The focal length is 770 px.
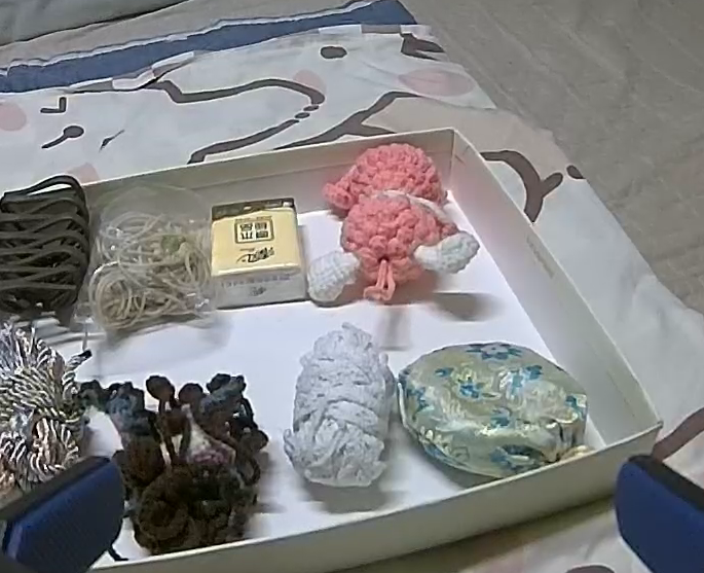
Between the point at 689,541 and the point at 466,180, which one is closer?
the point at 689,541

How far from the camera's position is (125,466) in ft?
0.98

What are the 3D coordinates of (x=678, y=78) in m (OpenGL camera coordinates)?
(0.329, 0.209, -0.703)

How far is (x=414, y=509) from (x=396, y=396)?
0.08 meters

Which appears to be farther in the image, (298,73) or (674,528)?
(298,73)

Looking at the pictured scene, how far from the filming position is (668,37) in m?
0.78

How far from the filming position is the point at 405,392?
36.4 centimetres

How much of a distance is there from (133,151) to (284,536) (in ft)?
1.25

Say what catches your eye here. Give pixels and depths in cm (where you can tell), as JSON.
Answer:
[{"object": "shallow white box", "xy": [566, 321], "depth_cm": 39.9}, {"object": "pink crochet toy", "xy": [392, 218], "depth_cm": 43.3}, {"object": "floral pouch", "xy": [491, 408], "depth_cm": 34.7}, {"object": "yellow card box", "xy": [258, 251], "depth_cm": 44.7}, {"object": "silver tassel cord", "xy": [32, 419]}]

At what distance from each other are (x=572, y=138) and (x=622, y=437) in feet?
1.12

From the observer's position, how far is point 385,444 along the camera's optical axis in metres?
0.37

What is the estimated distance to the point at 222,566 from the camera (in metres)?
0.29

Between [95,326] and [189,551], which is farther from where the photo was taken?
[95,326]

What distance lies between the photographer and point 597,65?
72.1 cm

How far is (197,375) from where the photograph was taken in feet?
1.34

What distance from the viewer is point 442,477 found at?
358 mm

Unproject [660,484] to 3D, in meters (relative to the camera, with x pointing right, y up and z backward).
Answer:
(0.047, -0.030, -0.108)

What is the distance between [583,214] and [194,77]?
1.179ft
